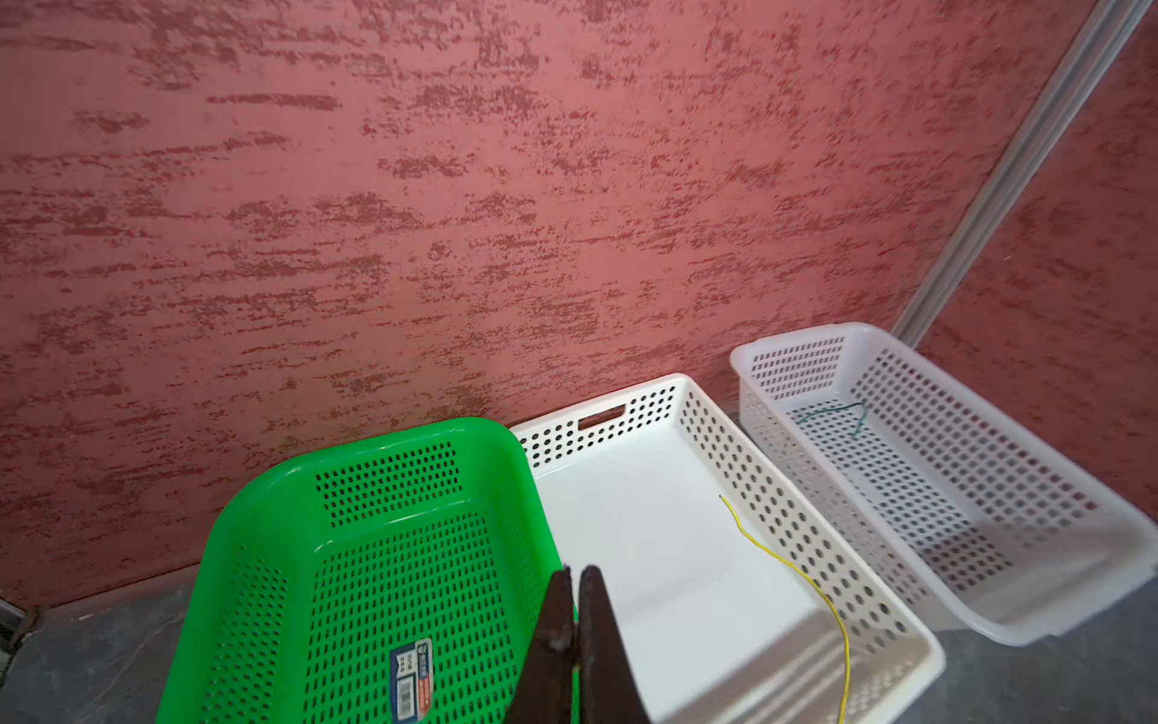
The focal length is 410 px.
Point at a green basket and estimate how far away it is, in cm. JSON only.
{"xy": [388, 544], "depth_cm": 42.7}
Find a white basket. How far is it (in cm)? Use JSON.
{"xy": [991, 531], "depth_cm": 47.4}
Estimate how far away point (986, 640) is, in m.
0.399
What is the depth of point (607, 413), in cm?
50.8
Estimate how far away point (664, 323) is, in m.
0.477
